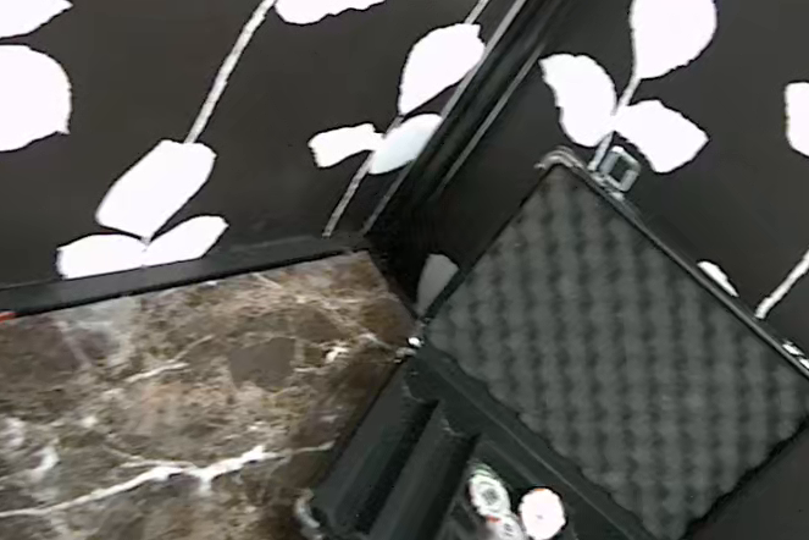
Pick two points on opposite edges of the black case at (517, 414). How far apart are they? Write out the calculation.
True size ≈ 29.4 cm
Edges: (411, 342), (690, 531)
Size in pixels = √((690 - 411)² + (531 - 342)²) = 337 px
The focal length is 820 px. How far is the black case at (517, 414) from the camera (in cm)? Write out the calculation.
Depth = focal length · true size / size in pixels = 820 · 29.4 / 337 = 71.5 cm
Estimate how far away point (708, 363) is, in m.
0.681
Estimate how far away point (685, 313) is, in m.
0.674
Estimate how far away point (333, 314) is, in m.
0.744
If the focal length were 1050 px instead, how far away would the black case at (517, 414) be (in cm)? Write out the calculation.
Depth = focal length · true size / size in pixels = 1050 · 29.4 / 337 = 91.6 cm
